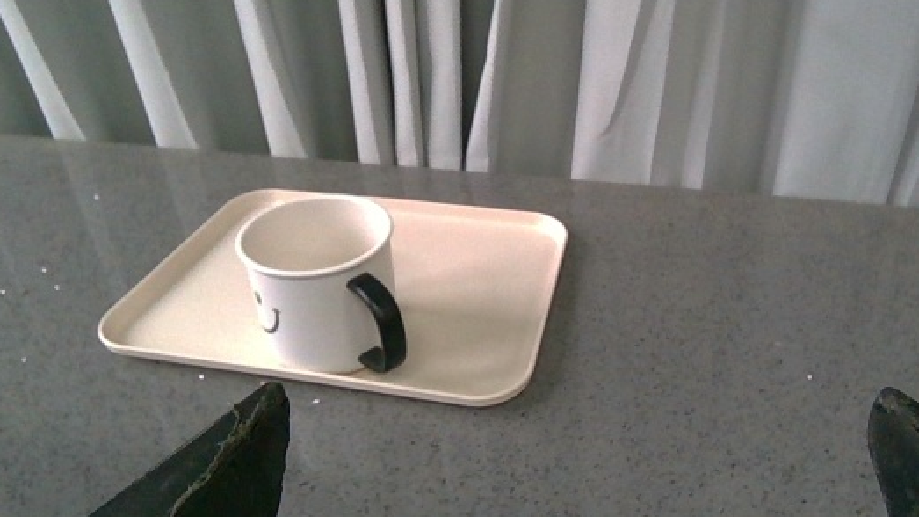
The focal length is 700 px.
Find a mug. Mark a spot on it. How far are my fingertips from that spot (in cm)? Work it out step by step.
Where the fingertips would meet: at (577, 406), depth: about 10.0 cm
Mug: at (317, 254), depth: about 48.4 cm
Forward = object depth - fingertip depth = 48.4 - 10.0 = 38.4 cm
Right of the fingertips: about -15.0 cm
Down from the fingertips: about -1.9 cm
Straight-line distance = sqrt(forward^2 + right^2 + down^2) = sqrt(38.4^2 + (-15.0)^2 + (-1.9)^2) = 41.3 cm
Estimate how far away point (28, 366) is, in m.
0.462
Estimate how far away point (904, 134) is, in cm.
59.2
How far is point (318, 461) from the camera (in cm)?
39.3
